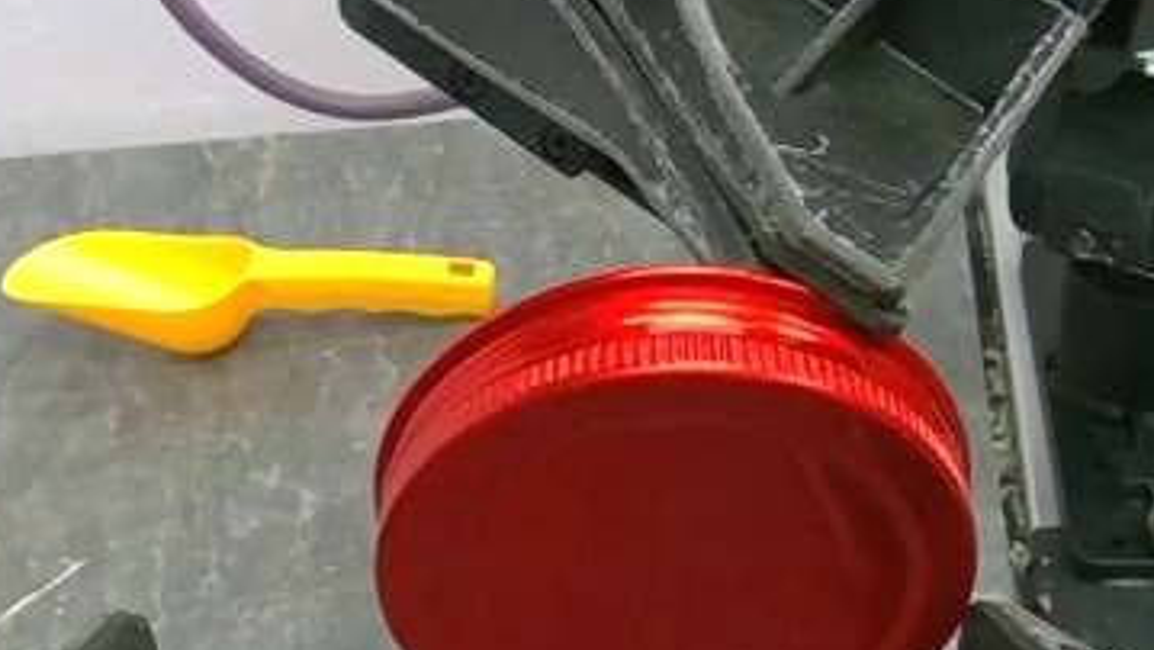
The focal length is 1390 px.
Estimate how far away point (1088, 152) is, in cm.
45.3
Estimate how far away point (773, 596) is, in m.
0.143
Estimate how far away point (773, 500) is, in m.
0.134
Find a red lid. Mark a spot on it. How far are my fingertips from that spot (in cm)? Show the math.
Where the fingertips would meet: pixel (550, 642), depth ≈ 14.9 cm
Red lid: pixel (676, 519), depth ≈ 13.5 cm
Forward = object depth − fingertip depth = 13.5 − 14.9 = -1.4 cm
Right of the fingertips ≈ 1.2 cm
Down from the fingertips ≈ -1.4 cm
Total distance = √(forward² + right² + down²) = √((-1.4)² + 1.2² + (-1.4)²) = 2.3 cm
